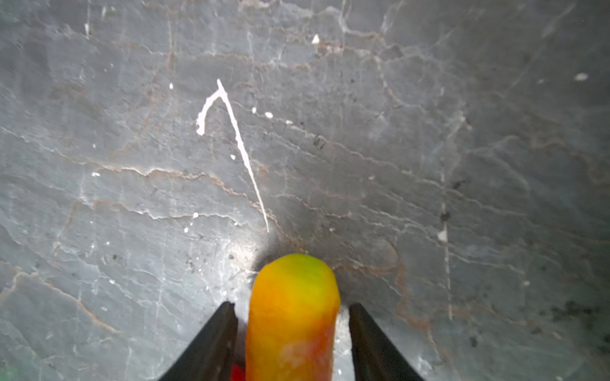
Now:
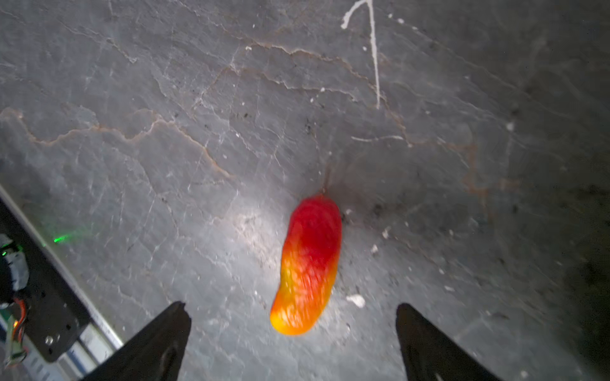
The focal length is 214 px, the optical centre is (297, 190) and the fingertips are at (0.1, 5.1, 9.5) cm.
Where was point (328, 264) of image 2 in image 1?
out of view
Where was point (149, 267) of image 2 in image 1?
out of view
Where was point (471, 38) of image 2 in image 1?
[365, 126]
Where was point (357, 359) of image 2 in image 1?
out of view
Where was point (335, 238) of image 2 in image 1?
out of view
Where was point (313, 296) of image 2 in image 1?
out of view
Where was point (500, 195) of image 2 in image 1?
[450, 326]
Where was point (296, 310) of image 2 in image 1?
out of view
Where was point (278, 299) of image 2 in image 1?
out of view
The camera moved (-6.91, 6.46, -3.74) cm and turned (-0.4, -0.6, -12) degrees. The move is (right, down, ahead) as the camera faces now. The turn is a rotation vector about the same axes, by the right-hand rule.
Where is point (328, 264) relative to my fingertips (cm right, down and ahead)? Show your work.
Same point in image 1: out of view, so can't triangulate
Depth ≈ 12.2 cm
Right of the camera ≈ 1.7 cm
Down from the camera ≈ 3.9 cm
From the fingertips = (right, down, depth) - fingertips = (1.7, 3.9, 12.2) - (0.1, 5.1, 9.5) = (1.6, -1.2, 2.7) cm
Between the fingers? no
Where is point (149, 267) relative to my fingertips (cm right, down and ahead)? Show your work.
Same point in image 1: out of view, so can't triangulate
Depth ≈ 19.4 cm
Right of the camera ≈ -13.5 cm
Down from the camera ≈ 6.5 cm
From the fingertips = (right, down, depth) - fingertips = (-13.5, 6.5, 19.4) - (0.1, 5.1, 9.5) = (-13.6, 1.4, 9.9) cm
Between the fingers? no
